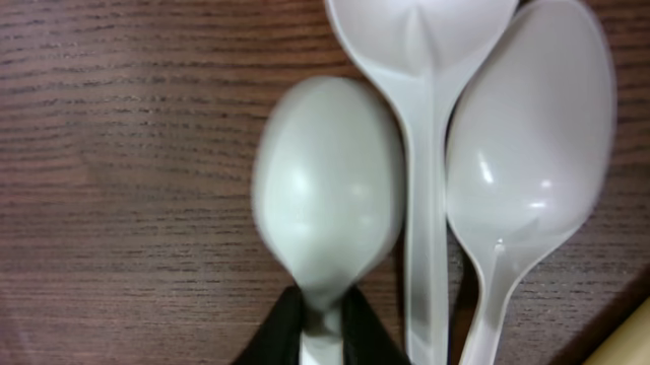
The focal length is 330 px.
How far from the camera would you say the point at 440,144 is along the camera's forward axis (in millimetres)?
75

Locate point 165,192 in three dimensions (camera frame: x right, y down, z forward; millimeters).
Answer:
(-43, 3, 90)

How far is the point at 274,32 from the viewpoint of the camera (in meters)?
0.07

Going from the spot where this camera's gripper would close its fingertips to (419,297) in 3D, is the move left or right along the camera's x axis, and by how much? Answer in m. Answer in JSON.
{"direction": "right", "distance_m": 0.027}

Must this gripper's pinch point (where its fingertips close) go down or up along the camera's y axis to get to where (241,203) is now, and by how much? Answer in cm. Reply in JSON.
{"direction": "up", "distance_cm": 2.9}

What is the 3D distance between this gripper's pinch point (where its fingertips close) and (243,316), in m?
0.03

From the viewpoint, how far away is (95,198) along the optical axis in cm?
9.2

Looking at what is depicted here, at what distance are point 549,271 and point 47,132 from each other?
141mm

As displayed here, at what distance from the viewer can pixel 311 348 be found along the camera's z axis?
0.09m

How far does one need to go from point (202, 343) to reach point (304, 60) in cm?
9.2

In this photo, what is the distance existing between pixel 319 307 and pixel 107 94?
7.8 centimetres

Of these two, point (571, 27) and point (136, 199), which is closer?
point (571, 27)

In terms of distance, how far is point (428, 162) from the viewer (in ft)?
0.25

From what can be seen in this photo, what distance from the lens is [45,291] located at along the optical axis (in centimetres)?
10.3

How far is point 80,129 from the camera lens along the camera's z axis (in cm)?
8.6

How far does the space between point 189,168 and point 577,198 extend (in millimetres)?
94

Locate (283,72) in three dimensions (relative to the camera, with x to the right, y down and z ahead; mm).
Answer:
(-9, -26, 78)

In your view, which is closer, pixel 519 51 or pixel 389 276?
pixel 519 51

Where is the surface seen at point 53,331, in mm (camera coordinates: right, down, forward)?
(-89, 50, 108)

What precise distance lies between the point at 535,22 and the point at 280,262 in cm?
8.3

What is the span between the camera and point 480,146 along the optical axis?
73mm

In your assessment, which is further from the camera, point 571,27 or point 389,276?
point 389,276

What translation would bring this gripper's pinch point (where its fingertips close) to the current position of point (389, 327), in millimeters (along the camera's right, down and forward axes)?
(21, 9, 4)

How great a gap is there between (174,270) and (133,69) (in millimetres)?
57

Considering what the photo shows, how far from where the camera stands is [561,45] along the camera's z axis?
0.07 metres
